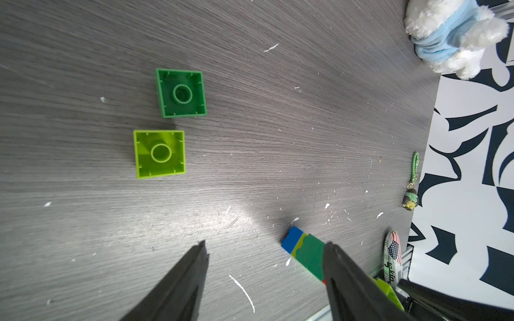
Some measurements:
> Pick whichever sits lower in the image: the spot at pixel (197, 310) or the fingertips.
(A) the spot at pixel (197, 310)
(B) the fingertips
A
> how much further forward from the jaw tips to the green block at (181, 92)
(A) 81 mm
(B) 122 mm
A
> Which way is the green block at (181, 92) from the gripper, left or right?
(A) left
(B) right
A
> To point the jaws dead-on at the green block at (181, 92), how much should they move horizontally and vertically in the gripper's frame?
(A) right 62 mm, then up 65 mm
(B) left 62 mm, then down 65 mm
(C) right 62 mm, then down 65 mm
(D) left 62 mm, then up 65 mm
D
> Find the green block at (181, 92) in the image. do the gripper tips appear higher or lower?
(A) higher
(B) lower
B
